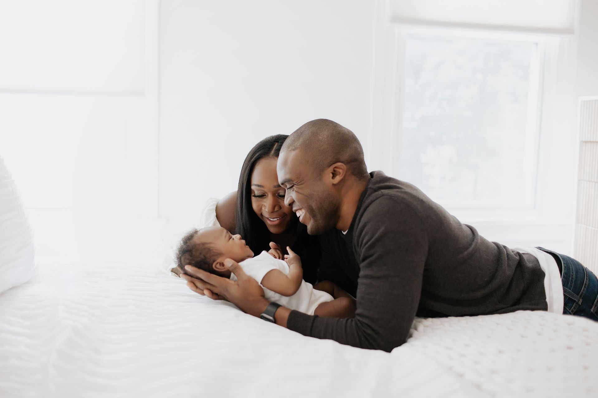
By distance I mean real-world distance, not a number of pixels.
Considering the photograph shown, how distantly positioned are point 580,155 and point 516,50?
3.32 ft

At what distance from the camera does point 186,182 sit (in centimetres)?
296

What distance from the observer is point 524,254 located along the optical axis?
1.50m

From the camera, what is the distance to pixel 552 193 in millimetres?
3385

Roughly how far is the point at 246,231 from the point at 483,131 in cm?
227

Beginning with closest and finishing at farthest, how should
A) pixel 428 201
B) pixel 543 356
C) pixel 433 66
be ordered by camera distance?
pixel 543 356, pixel 428 201, pixel 433 66

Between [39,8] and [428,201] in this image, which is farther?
[39,8]

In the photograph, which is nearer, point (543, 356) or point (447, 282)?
point (543, 356)

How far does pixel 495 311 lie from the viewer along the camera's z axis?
1342 millimetres

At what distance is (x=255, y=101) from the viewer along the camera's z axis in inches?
117

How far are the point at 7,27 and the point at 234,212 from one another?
184 centimetres

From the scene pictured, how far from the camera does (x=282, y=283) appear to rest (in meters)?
1.40

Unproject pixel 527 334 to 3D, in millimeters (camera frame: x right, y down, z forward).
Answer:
(516, 307, 1089)

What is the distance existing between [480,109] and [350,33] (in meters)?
1.12

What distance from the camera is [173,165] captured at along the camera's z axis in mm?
2938

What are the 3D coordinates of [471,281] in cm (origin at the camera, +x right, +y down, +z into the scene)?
(47, 22, 130)

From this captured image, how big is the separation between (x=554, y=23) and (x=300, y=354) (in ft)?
10.2

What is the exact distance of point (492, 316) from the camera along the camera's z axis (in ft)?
4.22

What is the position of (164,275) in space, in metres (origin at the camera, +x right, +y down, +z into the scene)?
(-0.47, 0.27, 1.69)

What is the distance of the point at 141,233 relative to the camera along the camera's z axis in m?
2.79

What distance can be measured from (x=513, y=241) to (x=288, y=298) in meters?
2.40

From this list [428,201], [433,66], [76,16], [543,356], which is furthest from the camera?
[433,66]

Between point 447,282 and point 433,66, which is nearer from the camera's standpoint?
point 447,282
